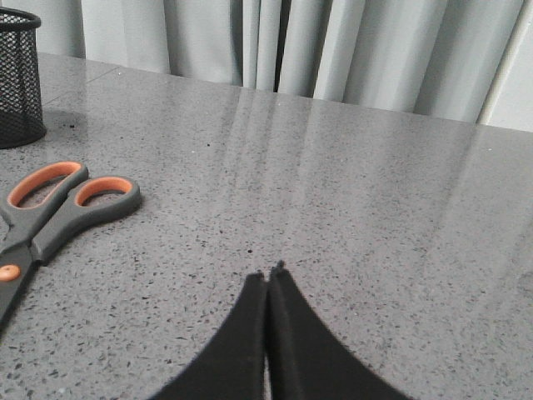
If arms enter from the left and right edges of the photo and the nearer arm always does the grasp, should the left arm take the bin @ 17,79? Answer: yes
If the gripper swept sideways toward the scissors @ 54,208, which of its sides, right or left, would the gripper reach first, as seen from the camera? Answer: right
